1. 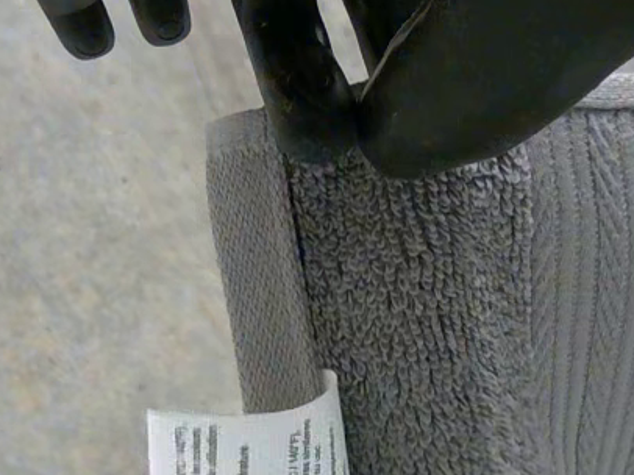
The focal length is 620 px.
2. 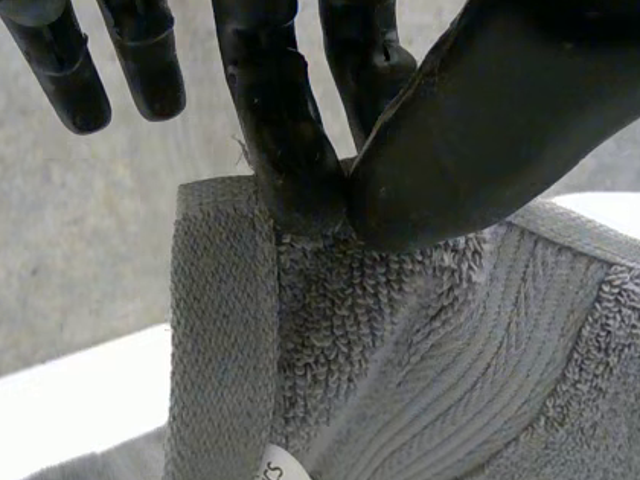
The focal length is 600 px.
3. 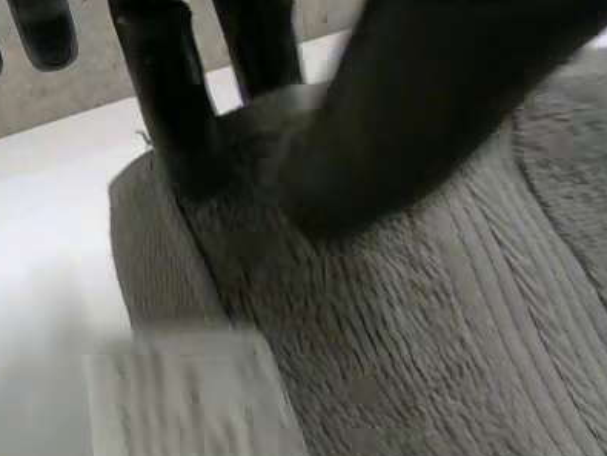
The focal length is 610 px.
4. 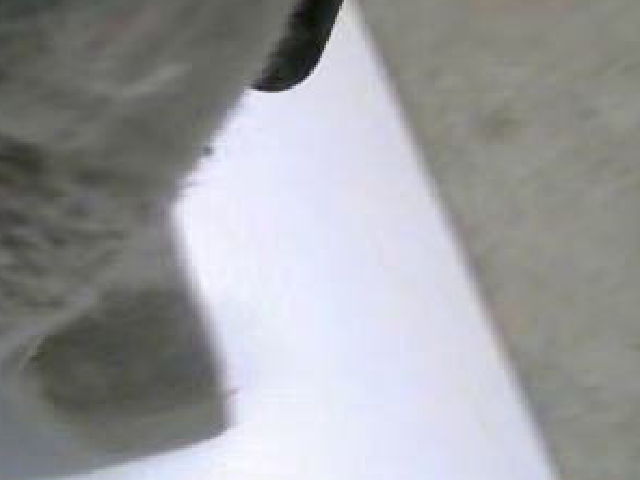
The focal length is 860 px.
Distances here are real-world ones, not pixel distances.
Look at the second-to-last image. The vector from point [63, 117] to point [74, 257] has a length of 33.5 centimeters.
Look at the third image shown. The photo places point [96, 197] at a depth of 35.3 centimeters.
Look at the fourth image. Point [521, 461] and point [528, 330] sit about 10.7 centimeters from each other.
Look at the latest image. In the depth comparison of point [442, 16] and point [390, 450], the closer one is point [390, 450].
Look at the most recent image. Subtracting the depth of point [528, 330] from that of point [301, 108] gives -12.2 centimeters.
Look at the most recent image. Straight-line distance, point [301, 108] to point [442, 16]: 21.8 centimeters.
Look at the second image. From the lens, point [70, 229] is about 66.7 centimeters away.
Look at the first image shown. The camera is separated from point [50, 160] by 65.8 centimeters.
